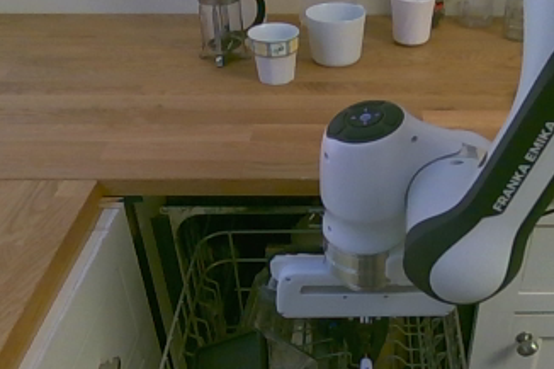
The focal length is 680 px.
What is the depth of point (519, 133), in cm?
49.7
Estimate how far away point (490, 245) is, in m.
0.544
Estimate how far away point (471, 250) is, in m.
0.546
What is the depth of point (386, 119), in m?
0.597
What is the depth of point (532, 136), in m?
0.495
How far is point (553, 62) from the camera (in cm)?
47.6
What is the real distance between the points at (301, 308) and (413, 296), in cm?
12.6
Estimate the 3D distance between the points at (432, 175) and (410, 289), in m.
0.169
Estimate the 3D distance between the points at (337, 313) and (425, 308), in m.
0.099
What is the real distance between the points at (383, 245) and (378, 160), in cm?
10.1
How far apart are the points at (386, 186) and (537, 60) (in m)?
0.178
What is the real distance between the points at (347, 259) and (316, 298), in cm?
9.2
